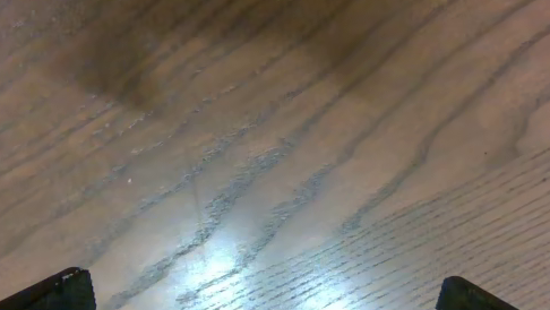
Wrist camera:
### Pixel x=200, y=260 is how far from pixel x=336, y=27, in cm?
~11.0 cm

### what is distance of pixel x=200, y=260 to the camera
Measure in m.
~0.158 m

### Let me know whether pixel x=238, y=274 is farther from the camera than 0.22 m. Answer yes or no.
No

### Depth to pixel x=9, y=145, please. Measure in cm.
~14.2 cm

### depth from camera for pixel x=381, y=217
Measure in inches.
~6.2 in

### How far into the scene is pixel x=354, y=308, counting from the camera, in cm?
~16.6 cm

